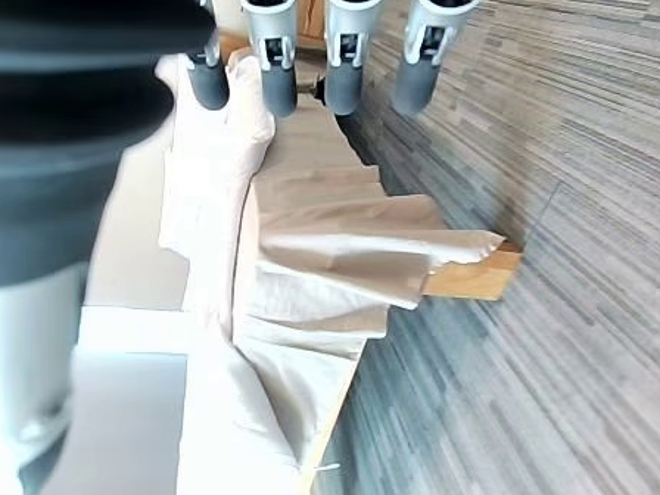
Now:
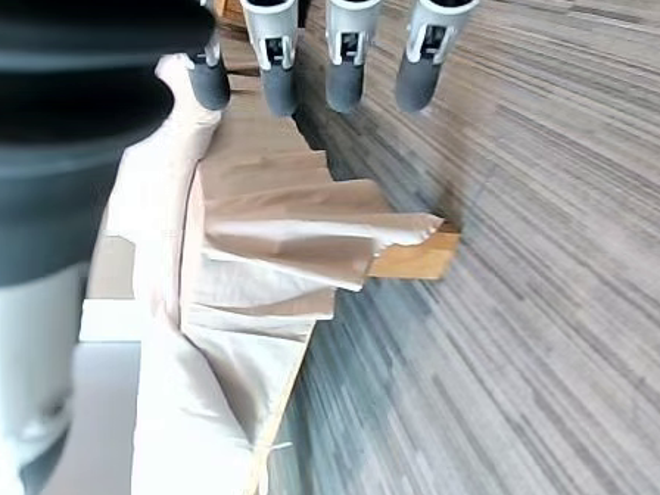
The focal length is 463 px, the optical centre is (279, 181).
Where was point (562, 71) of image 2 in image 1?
[635, 83]
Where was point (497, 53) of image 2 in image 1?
[562, 66]
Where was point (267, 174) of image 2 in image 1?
[319, 187]
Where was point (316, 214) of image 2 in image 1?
[370, 228]
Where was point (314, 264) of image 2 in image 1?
[367, 280]
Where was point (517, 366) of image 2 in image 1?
[587, 395]
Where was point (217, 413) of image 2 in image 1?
[266, 428]
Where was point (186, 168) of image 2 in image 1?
[241, 182]
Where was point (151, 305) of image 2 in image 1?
[204, 317]
